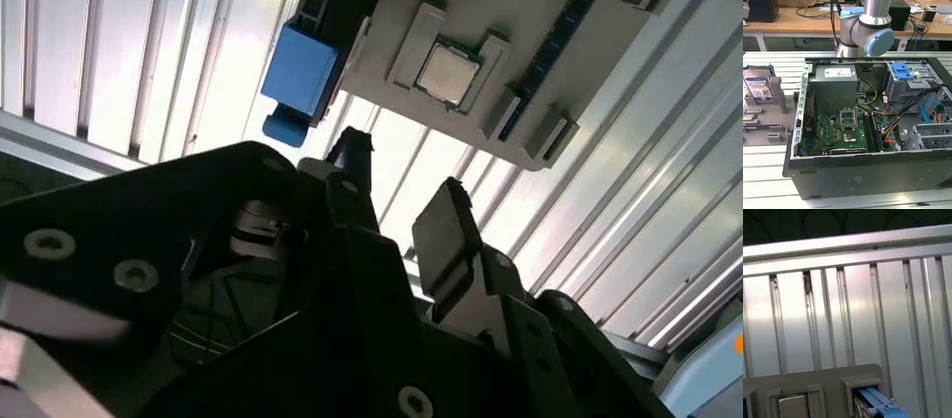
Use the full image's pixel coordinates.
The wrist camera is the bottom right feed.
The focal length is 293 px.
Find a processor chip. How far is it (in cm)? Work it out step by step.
Location: (793, 410)
Edge pixels: (779, 412), (808, 409)
Apparent span = sqrt((808 - 779)**2 + (412 - 409)**2) = 29 px
Real span ~ 3.2 cm
Distance from the camera = focal length * real span / apparent span = 293 * 3.2 / 29 = 32.3 cm
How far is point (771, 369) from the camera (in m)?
0.343
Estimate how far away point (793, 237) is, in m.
1.190
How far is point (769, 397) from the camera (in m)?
0.325
